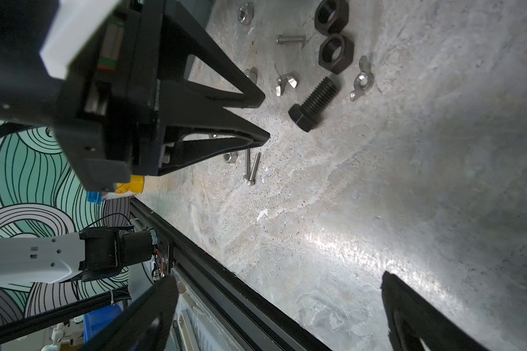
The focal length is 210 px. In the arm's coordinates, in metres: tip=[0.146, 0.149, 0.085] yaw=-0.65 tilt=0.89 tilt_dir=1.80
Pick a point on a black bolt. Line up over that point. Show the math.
Black bolt: pixel (302, 114)
Spot straight below the gripper: (353, 245)
Gap right in the image ≈ -0.029 m
Gap up in the image ≈ 0.096 m
Image right, in the arm's axes = (cos(yaw), sin(yaw)) = (cos(-0.65), sin(-0.65)) = (0.796, -0.605)
Image up, in the arm's axes = (-sin(yaw), cos(yaw)) = (0.605, 0.796)
Move = gap right × image right + gap up × image up = -0.029 × (0.796, -0.605) + 0.096 × (0.605, 0.796) = (0.035, 0.094) m
Goal = tip + move = (0.146, 0.149) + (0.035, 0.094) = (0.181, 0.243) m
Distance to move = √(0.035² + 0.094²) = 0.100 m
Already lined up (within 0.02 m)? 0.100 ≥ 0.02, so no
